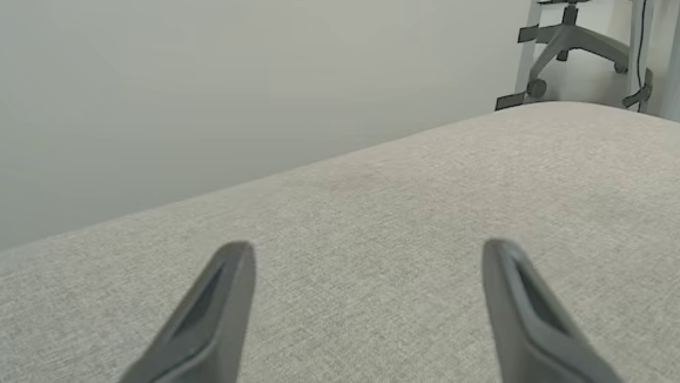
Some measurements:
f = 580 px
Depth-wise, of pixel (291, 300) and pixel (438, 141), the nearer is pixel (291, 300).
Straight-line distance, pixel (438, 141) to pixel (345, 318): 9.8 inches.
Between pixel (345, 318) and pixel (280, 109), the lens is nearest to pixel (345, 318).
